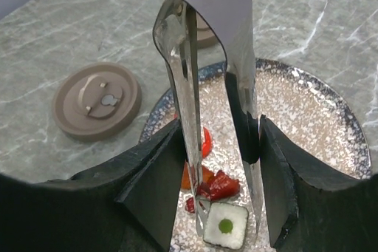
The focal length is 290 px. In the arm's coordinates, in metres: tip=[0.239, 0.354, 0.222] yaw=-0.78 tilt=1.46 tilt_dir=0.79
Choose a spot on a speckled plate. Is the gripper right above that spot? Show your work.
Speckled plate: at (344, 127)
Going straight down, the gripper lands at: (236, 206)
Gap right in the picture ≈ 0.136 m
Gap up in the picture ≈ 0.094 m
Picture right, in the arm's axes = (cos(yaw), sin(yaw)) = (cos(-0.78), sin(-0.78)) = (0.711, -0.703)
Picture up, in the arm's axes = (-sin(yaw), cos(yaw)) = (0.703, 0.711)
Move = gap right × picture right + gap up × picture up = 0.136 × (0.711, -0.703) + 0.094 × (0.703, 0.711) = (0.163, -0.029) m
New position = tip + move = (0.239, 0.354) + (0.163, -0.029) = (0.402, 0.325) m
Distance to move = √(0.163² + (-0.029)²) = 0.166 m
Lined up (within 0.02 m)? 0.166 ≥ 0.02, so no
